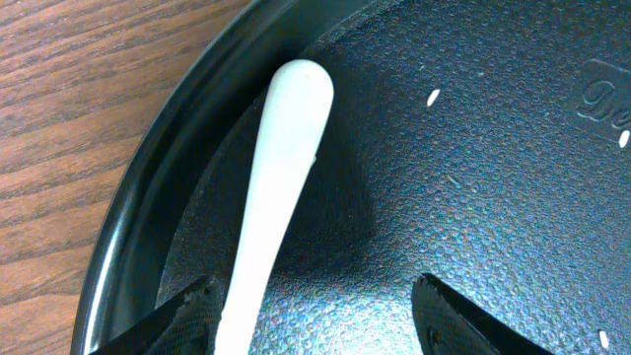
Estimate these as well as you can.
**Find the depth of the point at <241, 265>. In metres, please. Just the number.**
0.112

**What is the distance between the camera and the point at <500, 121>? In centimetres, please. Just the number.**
11.9

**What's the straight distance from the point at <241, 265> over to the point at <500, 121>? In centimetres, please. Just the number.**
10.8

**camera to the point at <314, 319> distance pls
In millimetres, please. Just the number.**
119

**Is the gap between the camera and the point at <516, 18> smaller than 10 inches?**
Yep

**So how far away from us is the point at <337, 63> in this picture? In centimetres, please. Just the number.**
11.5

